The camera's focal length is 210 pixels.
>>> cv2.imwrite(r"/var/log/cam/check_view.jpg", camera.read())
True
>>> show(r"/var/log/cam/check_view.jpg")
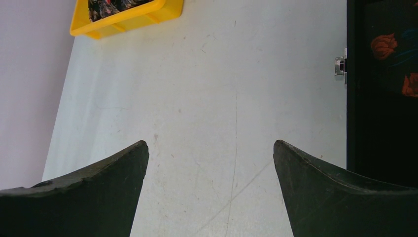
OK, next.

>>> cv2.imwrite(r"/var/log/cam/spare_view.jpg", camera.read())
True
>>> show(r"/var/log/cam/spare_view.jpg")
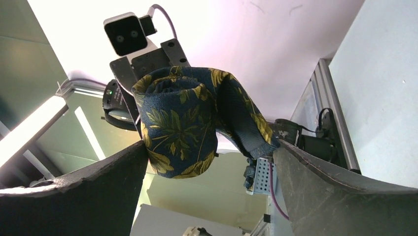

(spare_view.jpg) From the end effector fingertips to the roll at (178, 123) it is 1.3 inches.
